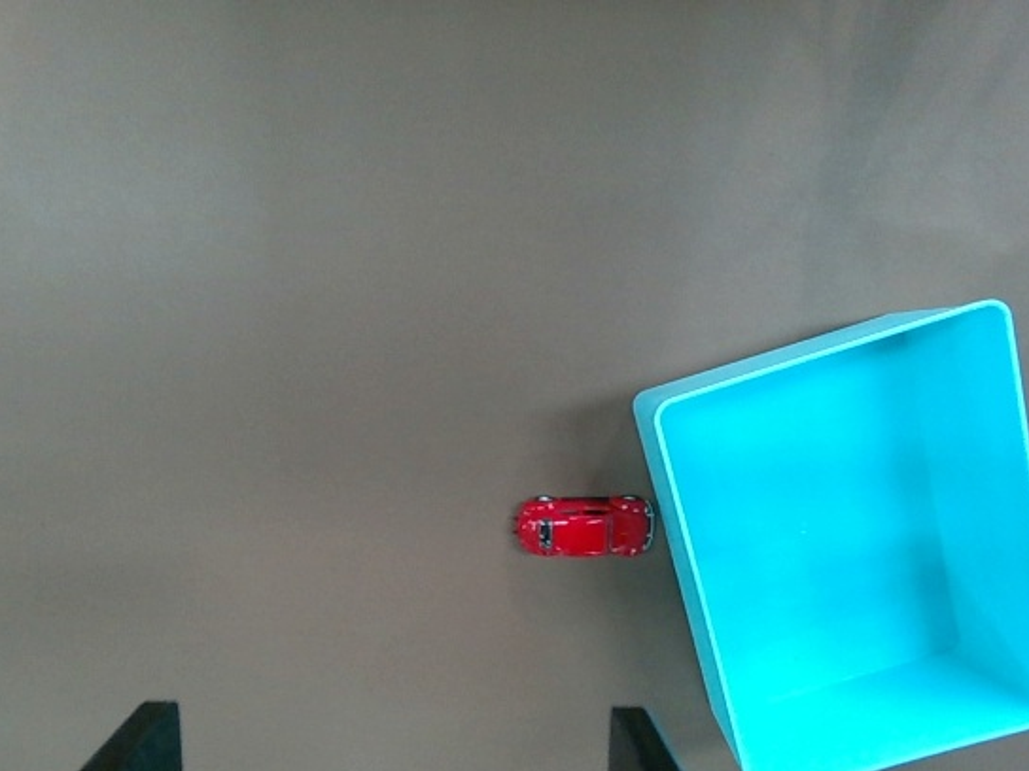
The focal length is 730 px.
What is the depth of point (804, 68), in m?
0.535
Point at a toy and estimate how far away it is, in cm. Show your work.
Position in the image: (585, 524)
Endpoints: (513, 526), (653, 526)
Span in the image = 653 - 513 = 140 px
Physical span ≈ 11.1 cm
Depth = focal length × physical span / span in the image = 730 × 11.1 / 140 = 57.9 cm
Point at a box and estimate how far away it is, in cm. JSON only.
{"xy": [995, 624], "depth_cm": 57.4}
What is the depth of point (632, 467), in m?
0.596
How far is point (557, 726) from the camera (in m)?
0.643
